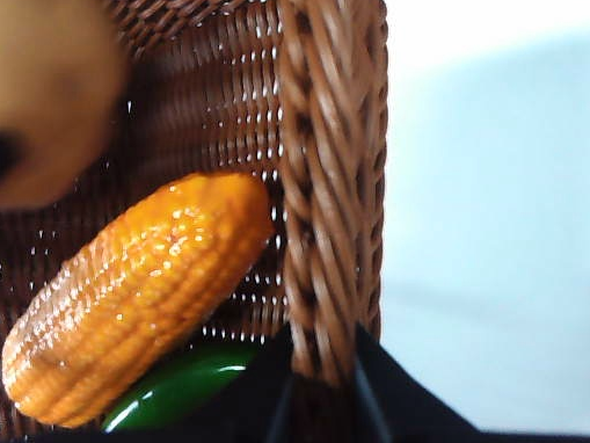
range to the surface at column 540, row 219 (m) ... 0.296
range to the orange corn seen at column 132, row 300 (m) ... 0.151
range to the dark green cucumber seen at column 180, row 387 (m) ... 0.160
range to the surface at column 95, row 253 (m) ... 0.164
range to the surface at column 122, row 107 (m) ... 0.224
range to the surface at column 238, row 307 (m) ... 0.189
